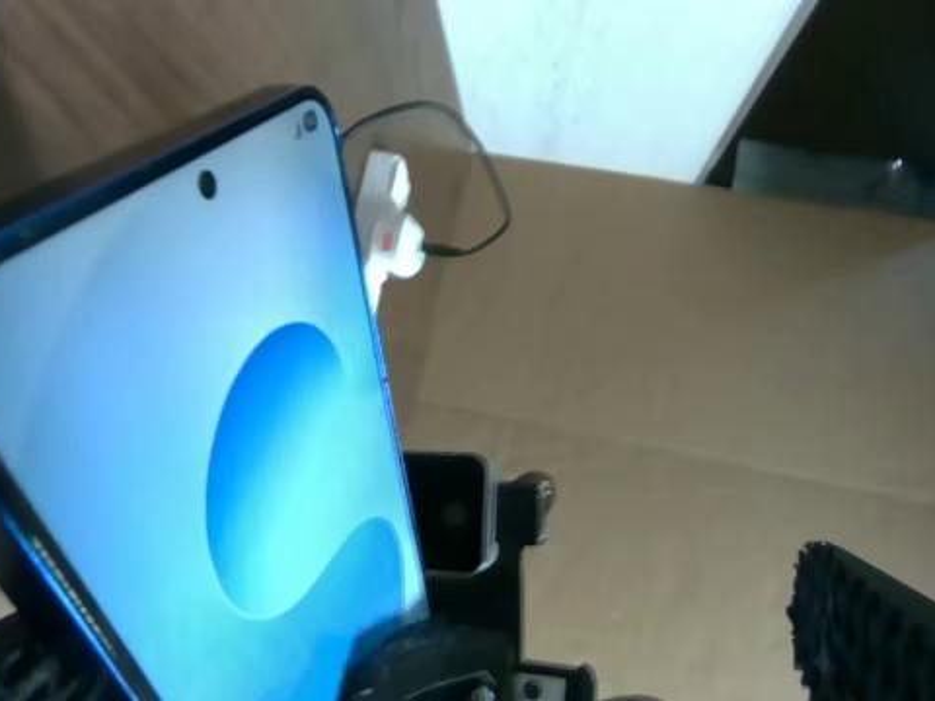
What is the phone located at <154, 392>'s position relative to the fingertips, in the tool frame? Reply in plain English.
The gripper-frame move from the fingertips to the phone located at <154, 392> is 3.5 cm left, 4.0 cm up and 1.5 cm back.
